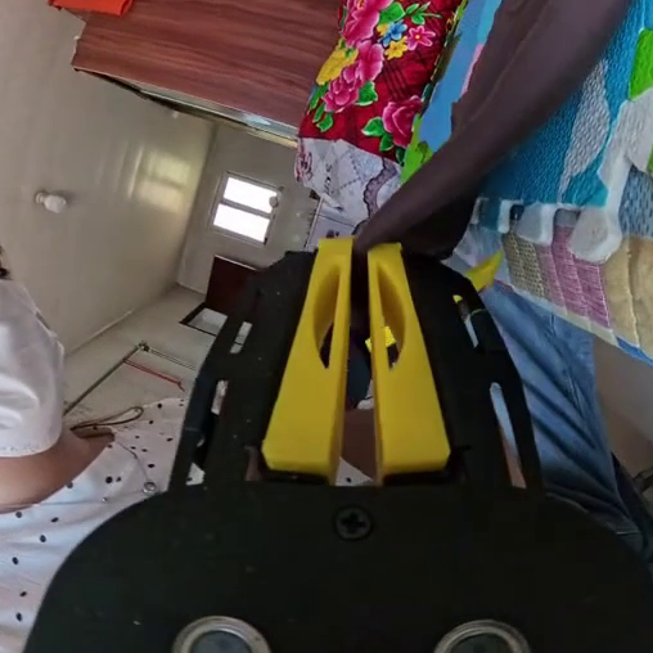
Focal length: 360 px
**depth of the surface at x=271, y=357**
8.2 centimeters.

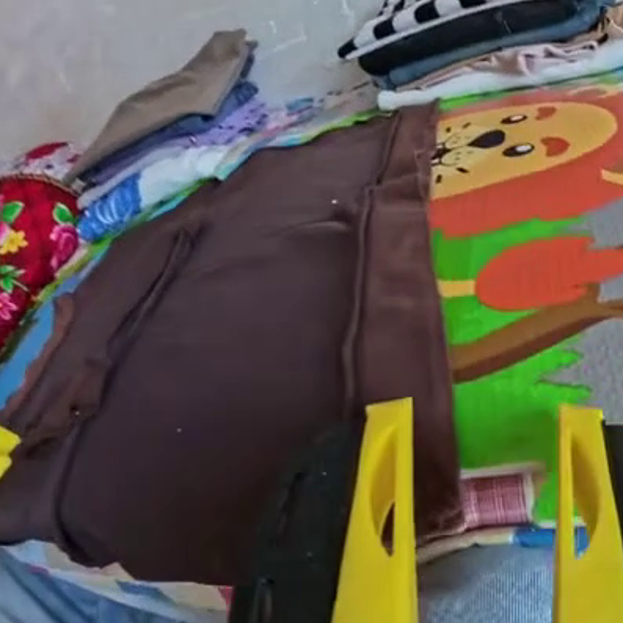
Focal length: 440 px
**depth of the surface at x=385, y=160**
58.0 centimeters.

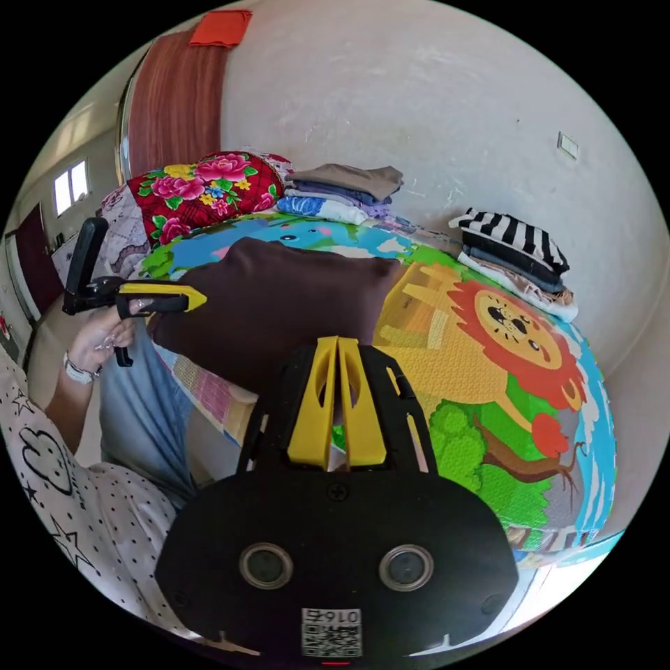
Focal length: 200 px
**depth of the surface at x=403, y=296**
40.1 centimeters.

